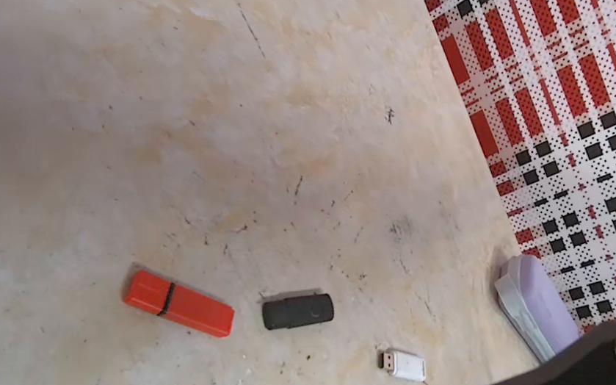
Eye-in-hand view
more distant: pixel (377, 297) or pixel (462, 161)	pixel (462, 161)
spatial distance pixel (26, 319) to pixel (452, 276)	36.9 centimeters
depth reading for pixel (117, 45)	33.5 centimeters
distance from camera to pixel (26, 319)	25.5 centimeters
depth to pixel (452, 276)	50.4 centimeters
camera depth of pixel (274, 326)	33.2 centimeters
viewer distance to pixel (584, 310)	68.8 centimeters
